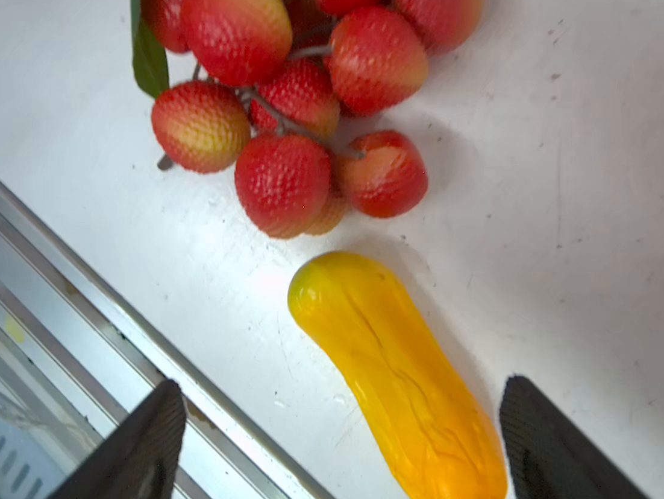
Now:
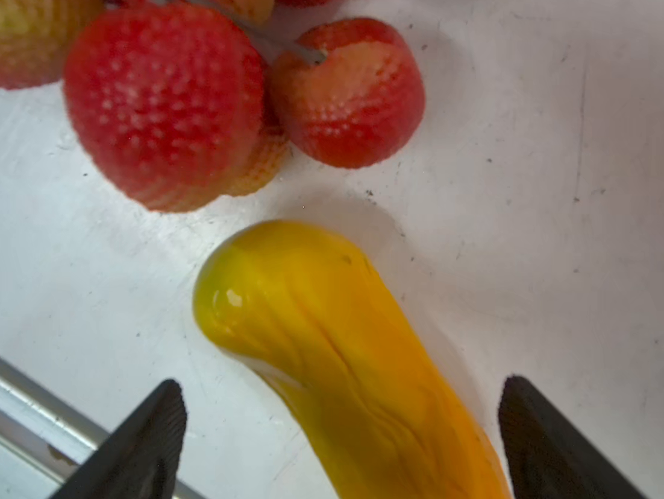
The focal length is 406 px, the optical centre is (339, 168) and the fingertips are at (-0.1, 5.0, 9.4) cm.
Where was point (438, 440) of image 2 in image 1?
[440, 401]
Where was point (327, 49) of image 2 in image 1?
[366, 150]
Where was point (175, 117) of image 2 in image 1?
[287, 190]
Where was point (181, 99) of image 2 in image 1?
[290, 182]
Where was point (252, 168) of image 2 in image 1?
[324, 217]
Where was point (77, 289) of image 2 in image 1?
[213, 295]
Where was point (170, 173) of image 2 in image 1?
[283, 217]
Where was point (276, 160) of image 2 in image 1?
[339, 212]
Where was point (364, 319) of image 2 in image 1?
[393, 316]
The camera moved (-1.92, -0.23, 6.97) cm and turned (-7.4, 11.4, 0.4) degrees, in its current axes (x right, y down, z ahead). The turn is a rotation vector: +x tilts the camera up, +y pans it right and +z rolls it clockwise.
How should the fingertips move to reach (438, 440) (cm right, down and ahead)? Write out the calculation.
Match in image 1: (440, 401)
Lens distortion: small
With the camera's turn undone = (440, 401) rotated by (7.4, -11.4, -0.4) degrees = (355, 330)
Parallax in y = 330 - 440 = -110 px
Pixels from centre = 330 - 168 = 162 px
Depth = (focal length * move down - pixels from centre * move ahead) / parallax = (406 * (-0.23) - 162 * 6.97) / (-110) = (-93.38 - 1129.14) / (-110) = -1222.52 / (-110) = 11.1 cm
Right of the camera ≈ 2.7 cm
Down from the camera ≈ 7.0 cm
From the fingertips = (right, down, depth) - fingertips = (2.7, 7.0, 11.1) - (-0.1, 5.0, 9.4) = (2.8, 2.0, 1.7) cm
Between the fingers? no
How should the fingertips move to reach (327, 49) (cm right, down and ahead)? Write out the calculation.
Match in image 1: (366, 150)
Lens distortion: small, but non-square pixels can throw off triangulation
Depth ≈ 9.8 cm
Right of the camera ≈ -0.3 cm
Down from the camera ≈ -2.7 cm
From the fingertips = (right, down, depth) - fingertips = (-0.3, -2.7, 9.8) - (-0.1, 5.0, 9.4) = (-0.2, -7.7, 0.4) cm
Between the fingers? no
